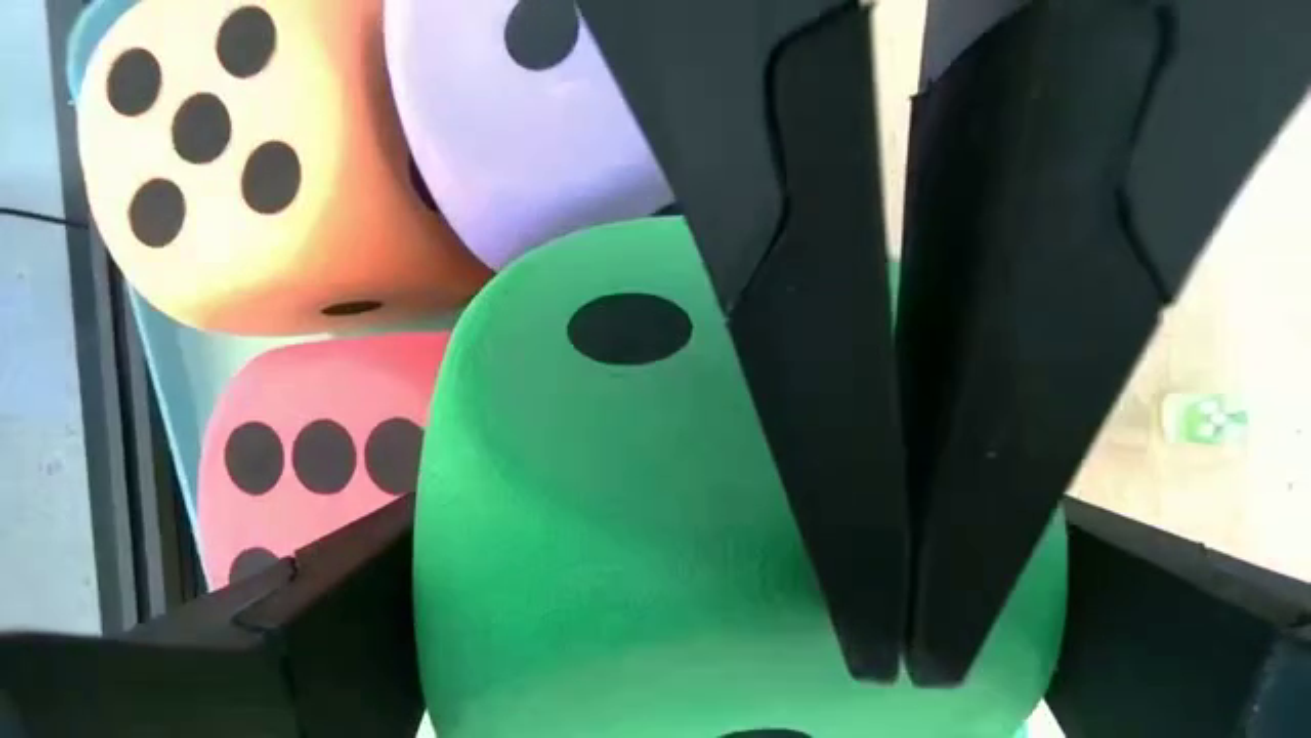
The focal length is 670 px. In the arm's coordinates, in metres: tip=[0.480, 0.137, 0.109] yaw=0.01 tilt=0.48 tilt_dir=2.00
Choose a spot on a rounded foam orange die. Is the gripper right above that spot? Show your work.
Rounded foam orange die: pixel (226, 185)
Spot straight below the gripper: (722, 491)
Offset right in the image: about -0.110 m
Offset up in the image: about 0.065 m
Image right, in the arm's axes = (cos(yaw), sin(yaw)) = (cos(0.01), sin(0.01)) = (1.000, 0.010)
Image up, in the arm's axes = (-sin(yaw), cos(yaw)) = (-0.010, 1.000)
Move = offset right * image right + offset up * image up = -0.110 * (1.000, 0.010) + 0.065 * (-0.010, 1.000) = (-0.111, 0.064) m
New position = tip + move = (0.480, 0.137) + (-0.111, 0.064) = (0.369, 0.201) m
Distance to move = sqrt((-0.111)^2 + 0.064^2) = 0.128 m
Lined up (within 0.02 m)? 0.128 >= 0.02, so no
